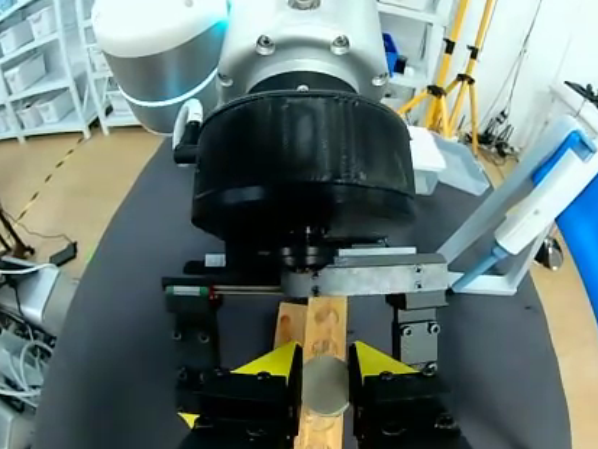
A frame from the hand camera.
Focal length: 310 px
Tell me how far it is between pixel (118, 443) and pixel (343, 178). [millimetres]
364 millimetres.
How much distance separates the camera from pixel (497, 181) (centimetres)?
184.9 centimetres.
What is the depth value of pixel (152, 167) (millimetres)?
536 millimetres.
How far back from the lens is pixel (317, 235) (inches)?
3.6 inches.
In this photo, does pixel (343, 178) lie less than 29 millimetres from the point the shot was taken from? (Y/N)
N.
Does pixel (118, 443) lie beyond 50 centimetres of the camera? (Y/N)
N.
